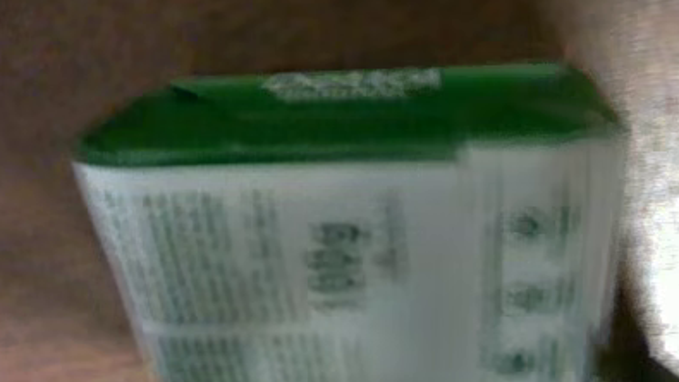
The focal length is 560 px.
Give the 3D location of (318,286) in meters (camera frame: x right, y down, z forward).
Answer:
(-0.002, 0.010, 0.059)

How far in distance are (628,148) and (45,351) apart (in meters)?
0.11

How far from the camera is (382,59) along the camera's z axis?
0.07m

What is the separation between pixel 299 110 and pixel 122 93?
0.111 feet

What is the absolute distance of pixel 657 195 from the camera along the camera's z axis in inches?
2.99

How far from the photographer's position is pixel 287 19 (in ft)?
0.24

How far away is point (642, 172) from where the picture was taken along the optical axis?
75mm

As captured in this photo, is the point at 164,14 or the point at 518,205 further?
the point at 164,14

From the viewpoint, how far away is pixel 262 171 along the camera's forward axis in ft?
0.18

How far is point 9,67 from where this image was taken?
8.5 centimetres

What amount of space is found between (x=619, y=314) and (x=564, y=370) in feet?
0.11

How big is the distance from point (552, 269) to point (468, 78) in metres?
0.03

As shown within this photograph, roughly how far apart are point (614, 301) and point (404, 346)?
45mm

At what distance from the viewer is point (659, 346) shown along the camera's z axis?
8.8 centimetres

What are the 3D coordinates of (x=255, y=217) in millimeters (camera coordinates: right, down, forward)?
(-8, 3, 56)

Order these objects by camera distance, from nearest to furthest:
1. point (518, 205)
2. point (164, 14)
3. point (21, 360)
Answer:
point (518, 205) → point (164, 14) → point (21, 360)

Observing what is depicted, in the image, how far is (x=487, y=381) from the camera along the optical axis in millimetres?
62

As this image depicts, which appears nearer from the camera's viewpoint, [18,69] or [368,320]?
[368,320]

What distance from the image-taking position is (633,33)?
0.07 meters

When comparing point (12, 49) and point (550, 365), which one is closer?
point (550, 365)

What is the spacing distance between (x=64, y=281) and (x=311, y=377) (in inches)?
2.28

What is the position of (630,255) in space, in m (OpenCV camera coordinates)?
(0.045, 0.010, 0.081)

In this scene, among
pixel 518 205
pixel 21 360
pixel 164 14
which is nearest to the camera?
pixel 518 205
